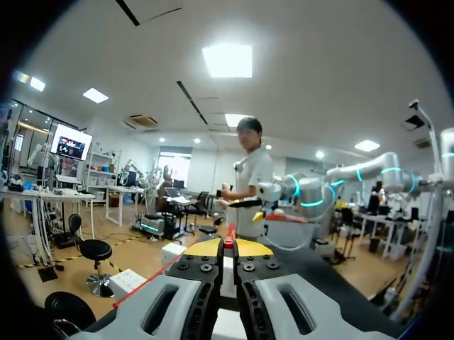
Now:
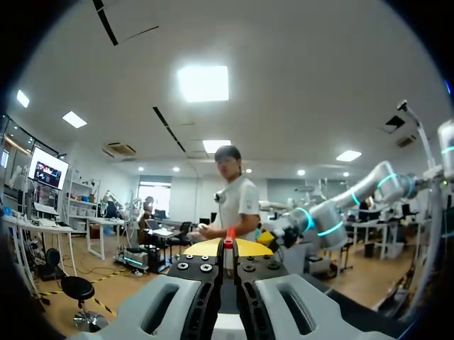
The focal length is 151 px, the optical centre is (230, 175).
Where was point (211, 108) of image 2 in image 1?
[234, 83]
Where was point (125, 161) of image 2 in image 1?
[147, 132]
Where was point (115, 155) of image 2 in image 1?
[136, 127]
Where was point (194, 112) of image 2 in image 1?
[217, 87]
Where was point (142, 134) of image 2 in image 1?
[165, 106]
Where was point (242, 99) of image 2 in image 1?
[265, 77]
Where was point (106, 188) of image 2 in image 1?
[127, 157]
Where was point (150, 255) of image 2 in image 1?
[166, 222]
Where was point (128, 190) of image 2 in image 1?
[148, 160]
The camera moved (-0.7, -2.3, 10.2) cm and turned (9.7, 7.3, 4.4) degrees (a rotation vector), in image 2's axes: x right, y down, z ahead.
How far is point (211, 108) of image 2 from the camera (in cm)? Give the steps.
Same point in image 1: (234, 83)
Lens distortion: too large to triangulate
Depth by eye ~ 212.8 cm
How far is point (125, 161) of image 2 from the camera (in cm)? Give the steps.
Same point in image 1: (147, 132)
Lens distortion: too large to triangulate
Depth by eye ~ 380.2 cm
